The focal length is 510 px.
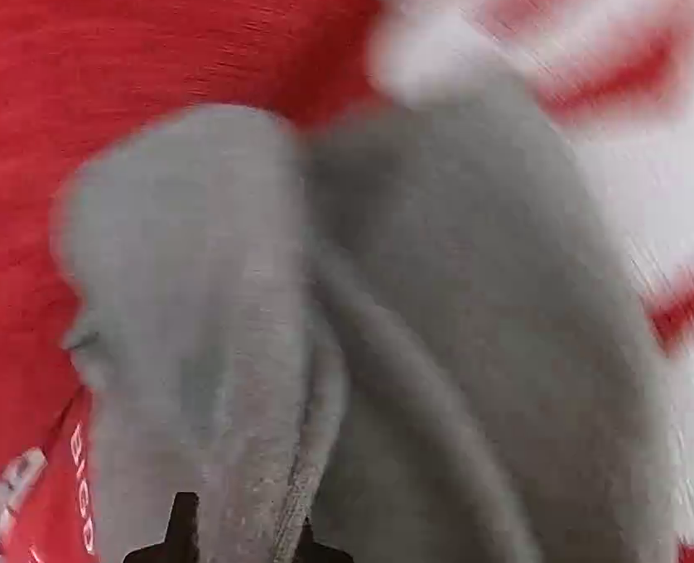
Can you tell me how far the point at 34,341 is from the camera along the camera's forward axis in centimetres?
24.8

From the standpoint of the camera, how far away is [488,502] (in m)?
0.113

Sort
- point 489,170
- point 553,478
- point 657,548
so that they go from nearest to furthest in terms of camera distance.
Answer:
point 657,548 < point 553,478 < point 489,170

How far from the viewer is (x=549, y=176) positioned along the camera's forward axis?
13.1cm

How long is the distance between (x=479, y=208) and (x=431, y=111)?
3.8cm

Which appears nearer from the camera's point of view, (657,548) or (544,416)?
(657,548)

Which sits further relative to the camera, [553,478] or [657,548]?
[553,478]

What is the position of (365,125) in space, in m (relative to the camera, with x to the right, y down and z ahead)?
(0.008, -0.055, 0.175)

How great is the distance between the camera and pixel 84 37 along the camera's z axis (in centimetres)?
12.1

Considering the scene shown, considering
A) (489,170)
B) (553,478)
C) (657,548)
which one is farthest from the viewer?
(489,170)

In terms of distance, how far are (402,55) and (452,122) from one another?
34 mm

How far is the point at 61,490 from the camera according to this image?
0.404 m

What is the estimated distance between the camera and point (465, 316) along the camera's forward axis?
0.142 m

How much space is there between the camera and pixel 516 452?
0.403 feet

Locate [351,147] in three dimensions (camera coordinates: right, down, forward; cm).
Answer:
(0.3, -4.7, 17.6)

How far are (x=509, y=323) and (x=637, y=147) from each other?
0.060 m

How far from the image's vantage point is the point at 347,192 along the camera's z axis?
0.173 m

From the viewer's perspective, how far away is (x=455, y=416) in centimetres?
12.4

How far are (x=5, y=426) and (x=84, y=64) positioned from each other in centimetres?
34.0

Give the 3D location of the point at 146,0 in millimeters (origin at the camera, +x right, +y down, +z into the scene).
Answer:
(-50, -82, 120)

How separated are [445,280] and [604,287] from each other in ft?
0.155

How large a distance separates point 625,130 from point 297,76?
0.360 ft

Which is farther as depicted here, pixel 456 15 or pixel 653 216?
pixel 456 15
